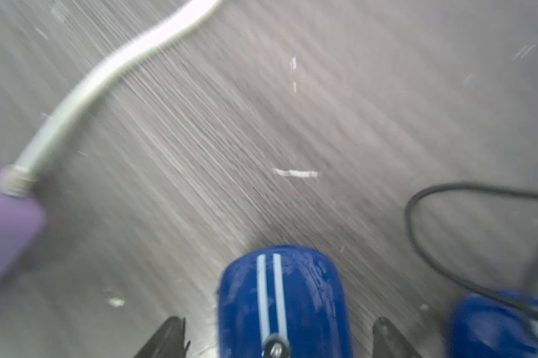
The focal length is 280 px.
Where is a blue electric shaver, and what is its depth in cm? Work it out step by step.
Location: (286, 299)
Edges: (217, 335), (350, 331)
Apparent span = √((350 − 217)² + (335 − 331)²) = 133 px
True span ≈ 5.3 cm
Distance from the camera = focal length × true span ÷ apparent span = 280 × 5.3 ÷ 133 = 11.2 cm
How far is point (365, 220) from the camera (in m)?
0.14
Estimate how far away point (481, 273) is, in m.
0.13
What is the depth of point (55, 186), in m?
0.17
